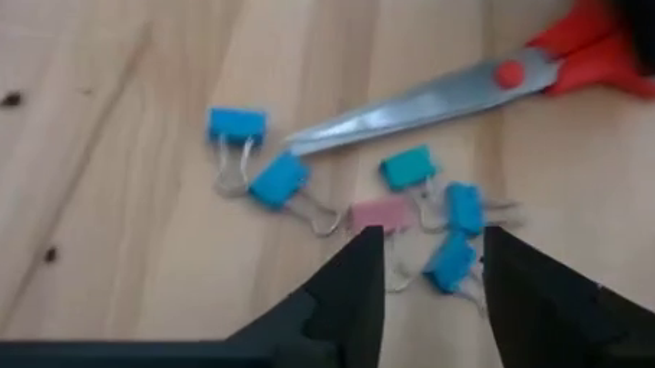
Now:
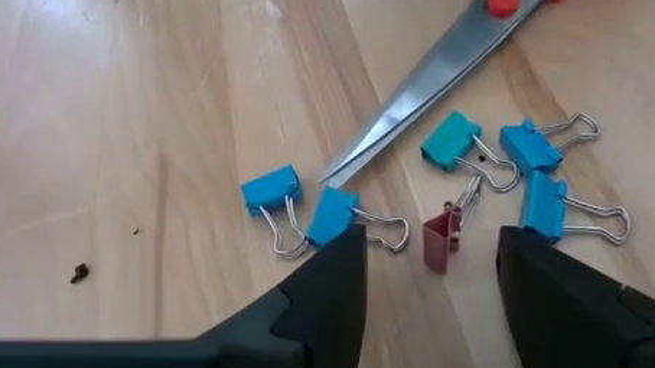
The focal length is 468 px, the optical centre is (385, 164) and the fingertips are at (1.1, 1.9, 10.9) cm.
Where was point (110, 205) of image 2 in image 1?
[72, 47]
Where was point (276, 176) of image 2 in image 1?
[248, 118]
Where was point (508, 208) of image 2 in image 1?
[423, 246]
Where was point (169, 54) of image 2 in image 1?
out of view
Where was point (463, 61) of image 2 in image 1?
[452, 105]
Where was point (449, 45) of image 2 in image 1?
[446, 86]
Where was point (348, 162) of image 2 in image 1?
[315, 139]
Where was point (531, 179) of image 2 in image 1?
[453, 236]
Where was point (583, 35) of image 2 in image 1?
[553, 136]
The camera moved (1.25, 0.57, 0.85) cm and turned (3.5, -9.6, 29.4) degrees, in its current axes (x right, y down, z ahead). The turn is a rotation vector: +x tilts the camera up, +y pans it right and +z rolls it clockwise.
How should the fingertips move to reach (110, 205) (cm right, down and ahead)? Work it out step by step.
Match in image 1: (72, 47)
Lens distortion: small
Corrected for the turn = (72, 47) rotated by (-3.5, 9.6, -29.4) degrees = (165, 218)
Parallax in x = 165 - 110 = 55 px
Pixels from centre = 165 - 385 = -220 px
Depth = (focal length · move right - pixels from centre · move ahead) / parallax = (468 · 1.25 - (-220) · 0.85) / 55 = (585 - (-187)) / 55 = 772 / 55 = 14.0 cm
Right of the camera = (x - centre x) · depth / focal length = (110 - 385) · 14.0 / 468 = -8.2 cm
Down from the camera = (y - centre y) · depth / focal length = (205 - 164) · 14.0 / 468 = 1.2 cm
Offset = (right, down, depth) - fingertips = (-8.2, 1.2, 14.0) - (1.1, 1.9, 10.9) = (-9.3, -0.7, 3.1) cm
Would the fingertips close on that exact spot? no
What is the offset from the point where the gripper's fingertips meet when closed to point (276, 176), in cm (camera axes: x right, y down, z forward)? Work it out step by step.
Match in image 1: (248, 118)
Lens distortion: small
Corrected for the turn = (248, 118) rotated by (-3.5, 9.6, -29.4) degrees = (329, 198)
Parallax in x = 329 - 276 = 53 px
Pixels from centre = 329 - 385 = -56 px
Depth = (focal length · move right - pixels from centre · move ahead) / parallax = (468 · 1.25 - (-56) · 0.85) / 53 = (585 - (-47.6)) / 53 = 632.6 / 53 = 11.9 cm
Right of the camera = (x - centre x) · depth / focal length = (276 - 385) · 11.9 / 468 = -2.8 cm
Down from the camera = (y - centre y) · depth / focal length = (176 - 164) · 11.9 / 468 = 0.3 cm
Offset = (right, down, depth) - fingertips = (-2.8, 0.3, 11.9) - (1.1, 1.9, 10.9) = (-3.9, -1.6, 1.0) cm
Would the fingertips close on that exact spot? maybe
